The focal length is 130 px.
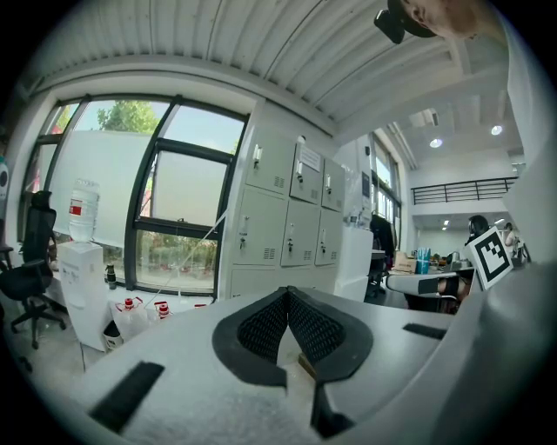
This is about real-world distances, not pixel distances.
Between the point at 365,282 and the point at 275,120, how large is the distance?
2065 millimetres

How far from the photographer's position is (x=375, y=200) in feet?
10.383

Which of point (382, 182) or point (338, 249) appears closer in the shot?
point (338, 249)

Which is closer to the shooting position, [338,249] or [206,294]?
[338,249]

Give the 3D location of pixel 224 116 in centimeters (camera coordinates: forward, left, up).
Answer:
(129.9, 71.9, 133.8)

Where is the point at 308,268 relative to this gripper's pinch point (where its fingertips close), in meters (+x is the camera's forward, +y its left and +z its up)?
(0.799, -0.185, -0.280)

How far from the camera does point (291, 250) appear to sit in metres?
0.842

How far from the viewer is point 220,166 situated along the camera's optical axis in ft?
4.378

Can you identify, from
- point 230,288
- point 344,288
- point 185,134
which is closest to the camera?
point 230,288

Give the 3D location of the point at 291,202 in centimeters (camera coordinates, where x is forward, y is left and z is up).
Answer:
(84.7, -6.7, 13.0)

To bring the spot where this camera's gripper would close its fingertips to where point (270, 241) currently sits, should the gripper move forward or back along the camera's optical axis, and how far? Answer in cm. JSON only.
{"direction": "forward", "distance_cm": 66.2}

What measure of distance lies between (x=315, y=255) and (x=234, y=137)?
1.559 meters

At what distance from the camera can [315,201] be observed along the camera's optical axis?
3.093 feet

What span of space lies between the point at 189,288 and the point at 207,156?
1429 millimetres

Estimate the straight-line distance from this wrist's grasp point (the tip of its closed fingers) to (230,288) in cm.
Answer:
68.5

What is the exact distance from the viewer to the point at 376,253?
1.625 metres

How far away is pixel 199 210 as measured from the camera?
1262mm

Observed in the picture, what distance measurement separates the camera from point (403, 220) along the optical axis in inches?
166.49

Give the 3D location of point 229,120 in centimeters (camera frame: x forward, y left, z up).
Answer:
(133.1, 65.1, 128.0)

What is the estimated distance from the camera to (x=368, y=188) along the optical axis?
7.146 ft

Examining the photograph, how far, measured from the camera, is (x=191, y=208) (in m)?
1.225

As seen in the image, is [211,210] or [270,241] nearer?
[270,241]

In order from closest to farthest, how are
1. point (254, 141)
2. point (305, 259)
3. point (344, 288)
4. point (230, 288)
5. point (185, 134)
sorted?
point (230, 288) → point (254, 141) → point (305, 259) → point (344, 288) → point (185, 134)

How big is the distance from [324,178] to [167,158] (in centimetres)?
159.3

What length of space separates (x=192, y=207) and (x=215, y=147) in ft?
2.350

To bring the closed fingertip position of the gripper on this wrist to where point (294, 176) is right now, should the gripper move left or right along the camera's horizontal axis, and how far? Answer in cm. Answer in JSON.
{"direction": "right", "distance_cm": 7.8}

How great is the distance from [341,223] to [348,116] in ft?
5.414
